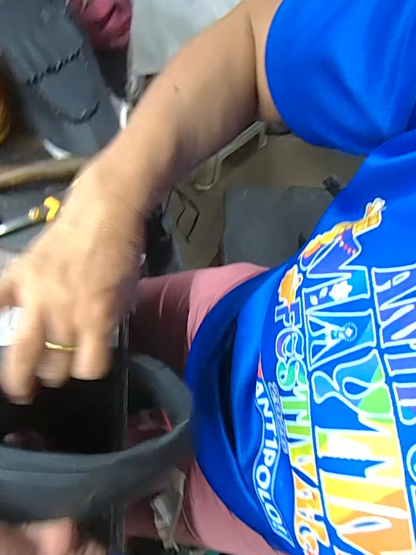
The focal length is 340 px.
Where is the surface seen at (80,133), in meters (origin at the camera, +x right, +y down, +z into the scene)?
(-0.162, -0.176, 0.430)

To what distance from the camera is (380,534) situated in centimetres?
17.3

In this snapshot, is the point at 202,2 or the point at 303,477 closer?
the point at 303,477

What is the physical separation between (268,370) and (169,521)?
28.3 cm

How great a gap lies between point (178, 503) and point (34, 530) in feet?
0.709

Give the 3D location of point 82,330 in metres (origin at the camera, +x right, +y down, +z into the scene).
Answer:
(-0.080, 0.035, 0.204)

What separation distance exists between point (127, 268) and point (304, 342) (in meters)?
0.129

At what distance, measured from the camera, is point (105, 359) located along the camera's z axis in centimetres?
21.6

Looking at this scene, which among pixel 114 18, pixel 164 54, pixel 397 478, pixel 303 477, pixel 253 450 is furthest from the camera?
pixel 164 54

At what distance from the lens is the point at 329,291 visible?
227mm

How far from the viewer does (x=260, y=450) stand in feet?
0.869

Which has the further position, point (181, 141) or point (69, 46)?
point (69, 46)

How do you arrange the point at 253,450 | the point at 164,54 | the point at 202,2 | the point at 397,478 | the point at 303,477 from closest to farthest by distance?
the point at 397,478
the point at 303,477
the point at 253,450
the point at 202,2
the point at 164,54

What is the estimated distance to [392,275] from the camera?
197 mm

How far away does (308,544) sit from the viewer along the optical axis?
0.204 meters

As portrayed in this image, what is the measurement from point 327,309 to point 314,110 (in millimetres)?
144

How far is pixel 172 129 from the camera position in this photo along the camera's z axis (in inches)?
10.33

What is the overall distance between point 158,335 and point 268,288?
24.9 centimetres

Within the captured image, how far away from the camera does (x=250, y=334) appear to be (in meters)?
0.295

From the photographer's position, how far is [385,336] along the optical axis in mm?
191

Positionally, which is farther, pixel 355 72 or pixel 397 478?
pixel 355 72

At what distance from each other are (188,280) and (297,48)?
36.0 cm

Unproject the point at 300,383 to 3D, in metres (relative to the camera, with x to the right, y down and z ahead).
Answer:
(0.060, 0.072, 0.228)
